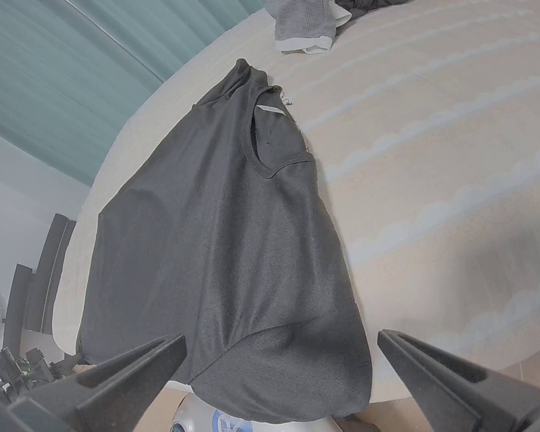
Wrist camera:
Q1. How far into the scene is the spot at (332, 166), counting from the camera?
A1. Approximately 0.181 meters.

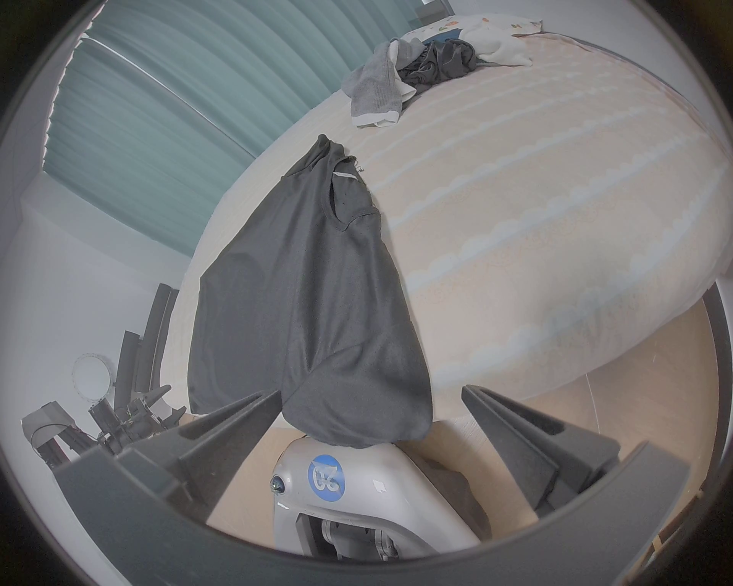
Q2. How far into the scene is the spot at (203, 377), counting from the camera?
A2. Approximately 0.321 meters.

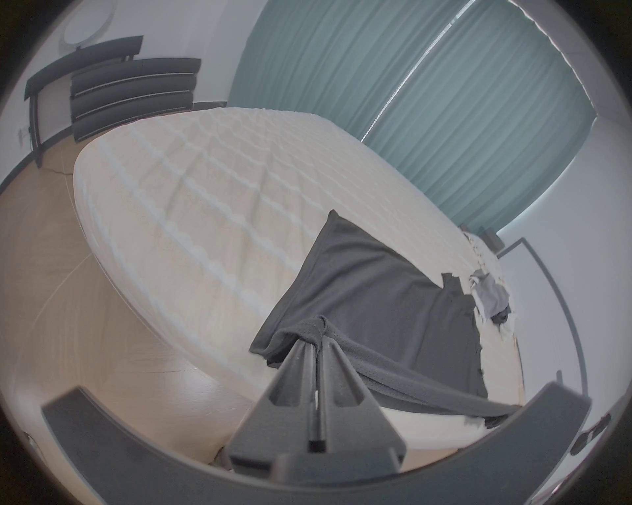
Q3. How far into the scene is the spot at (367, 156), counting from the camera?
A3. Approximately 0.909 meters.

